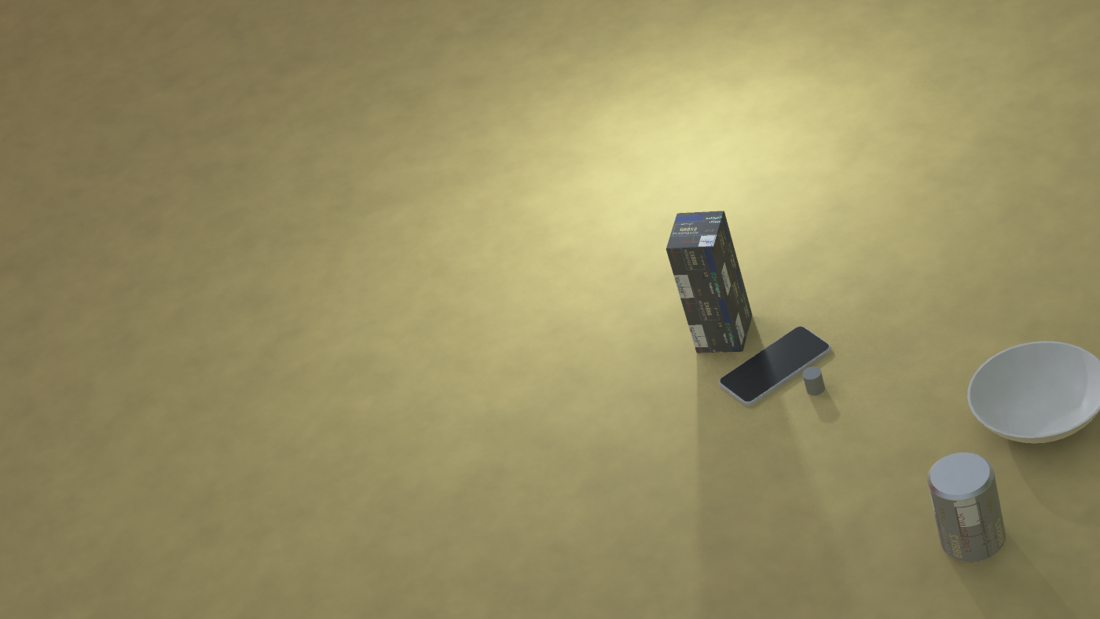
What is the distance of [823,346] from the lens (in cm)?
286.6

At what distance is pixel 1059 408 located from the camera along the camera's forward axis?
8.790 feet

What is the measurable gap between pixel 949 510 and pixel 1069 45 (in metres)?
1.005

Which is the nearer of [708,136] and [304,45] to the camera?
[708,136]

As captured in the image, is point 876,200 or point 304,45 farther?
point 304,45

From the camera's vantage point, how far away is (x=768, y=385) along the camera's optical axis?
283.7 cm

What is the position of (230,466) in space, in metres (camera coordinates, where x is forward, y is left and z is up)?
(3.004, 0.429, -0.211)

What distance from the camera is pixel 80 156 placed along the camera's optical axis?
3709 millimetres

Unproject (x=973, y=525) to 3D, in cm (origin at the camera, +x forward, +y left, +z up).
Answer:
(249.4, -47.2, -24.1)

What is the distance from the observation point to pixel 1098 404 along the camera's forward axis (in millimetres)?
2635

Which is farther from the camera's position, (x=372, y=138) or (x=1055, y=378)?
(x=372, y=138)

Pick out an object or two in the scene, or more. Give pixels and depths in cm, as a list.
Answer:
- phone [775,366]: 286.1 cm
- bowl [1036,391]: 271.0 cm

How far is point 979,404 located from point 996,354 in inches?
2.85

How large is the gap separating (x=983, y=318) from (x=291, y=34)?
1.485m

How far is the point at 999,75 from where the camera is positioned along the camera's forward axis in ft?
10.560

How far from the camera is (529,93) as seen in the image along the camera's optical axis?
11.488 feet

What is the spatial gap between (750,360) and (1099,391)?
0.455 meters

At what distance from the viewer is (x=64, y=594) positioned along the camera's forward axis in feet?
9.504
